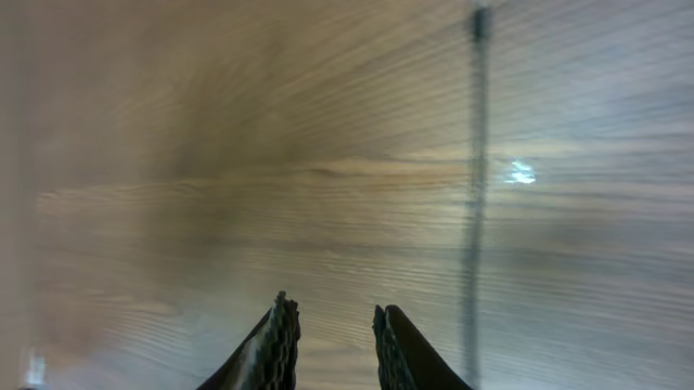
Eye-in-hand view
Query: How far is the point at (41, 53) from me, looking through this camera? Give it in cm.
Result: 65.8 cm
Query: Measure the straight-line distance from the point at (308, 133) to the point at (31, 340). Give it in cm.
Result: 75.8 cm
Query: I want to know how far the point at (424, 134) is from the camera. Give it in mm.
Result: 269 mm
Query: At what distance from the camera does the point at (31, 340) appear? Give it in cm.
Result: 68.2 cm
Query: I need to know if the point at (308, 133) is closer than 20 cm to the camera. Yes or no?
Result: No
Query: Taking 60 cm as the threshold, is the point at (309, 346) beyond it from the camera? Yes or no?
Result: No
